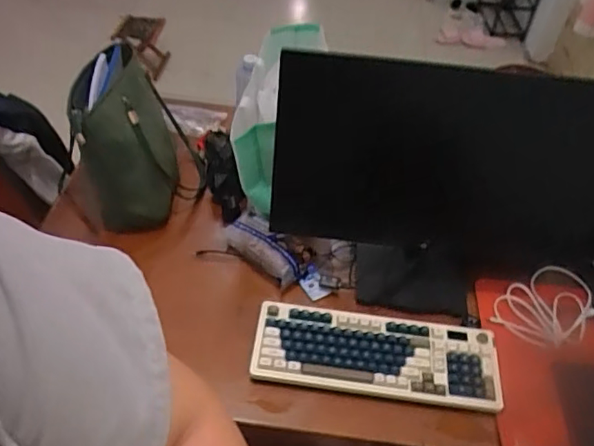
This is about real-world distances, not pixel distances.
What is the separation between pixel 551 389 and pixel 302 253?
0.523 m

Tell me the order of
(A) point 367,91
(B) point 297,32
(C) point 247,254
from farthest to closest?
(B) point 297,32 > (C) point 247,254 > (A) point 367,91

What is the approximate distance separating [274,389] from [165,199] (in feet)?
1.443

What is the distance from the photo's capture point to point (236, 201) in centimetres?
117.9

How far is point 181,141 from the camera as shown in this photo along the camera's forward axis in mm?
1299

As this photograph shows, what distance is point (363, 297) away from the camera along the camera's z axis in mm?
1047

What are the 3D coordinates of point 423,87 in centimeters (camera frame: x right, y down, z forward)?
(20.2, -21.7, 88.5)

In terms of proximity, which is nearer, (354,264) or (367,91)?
(367,91)

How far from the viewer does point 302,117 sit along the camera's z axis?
0.928 meters

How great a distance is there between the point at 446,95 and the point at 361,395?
0.511m

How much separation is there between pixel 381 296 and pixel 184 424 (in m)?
0.743

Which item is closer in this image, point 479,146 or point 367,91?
point 367,91

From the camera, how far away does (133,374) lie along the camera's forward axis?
1.018ft

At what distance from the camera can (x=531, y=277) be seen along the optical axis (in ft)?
3.591

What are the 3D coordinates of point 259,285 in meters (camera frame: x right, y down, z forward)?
(-0.073, 0.120, 1.056)

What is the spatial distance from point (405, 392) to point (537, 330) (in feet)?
1.144

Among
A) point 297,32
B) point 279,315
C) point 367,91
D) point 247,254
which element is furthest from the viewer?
point 297,32

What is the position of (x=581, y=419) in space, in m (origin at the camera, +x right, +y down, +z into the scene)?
(0.501, 0.346, 0.966)

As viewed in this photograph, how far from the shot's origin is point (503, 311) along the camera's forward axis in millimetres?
1047

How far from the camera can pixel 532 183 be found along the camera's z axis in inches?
40.01

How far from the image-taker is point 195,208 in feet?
3.772

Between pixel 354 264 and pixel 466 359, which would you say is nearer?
pixel 466 359

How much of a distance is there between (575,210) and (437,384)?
16.65 inches
